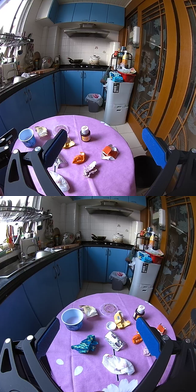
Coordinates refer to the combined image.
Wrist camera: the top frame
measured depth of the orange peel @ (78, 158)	27.4 cm
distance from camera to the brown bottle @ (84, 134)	35.5 cm
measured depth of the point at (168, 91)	62.4 cm
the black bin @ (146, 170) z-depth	41.4 cm
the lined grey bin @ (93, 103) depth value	164.9 cm
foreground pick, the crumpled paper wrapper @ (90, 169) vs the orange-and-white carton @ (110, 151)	the crumpled paper wrapper
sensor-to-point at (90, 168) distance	24.0 cm
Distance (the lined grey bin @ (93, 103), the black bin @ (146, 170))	135.7 cm
